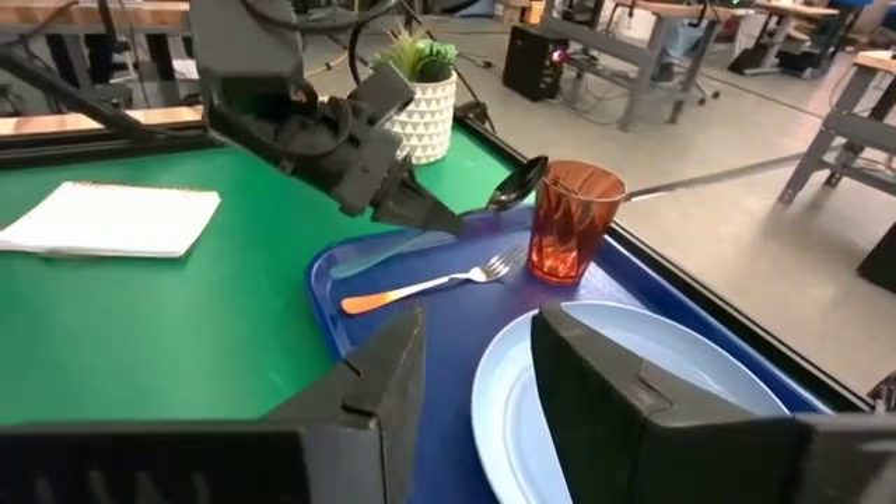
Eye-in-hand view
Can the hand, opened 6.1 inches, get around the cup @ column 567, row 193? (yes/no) Yes
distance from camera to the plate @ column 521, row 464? The camera is 12.9 inches from the plate @ column 521, row 464.
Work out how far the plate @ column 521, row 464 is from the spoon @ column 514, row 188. Looks like 8.5 inches.
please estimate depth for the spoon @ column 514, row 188 Depth: 15.4 inches.
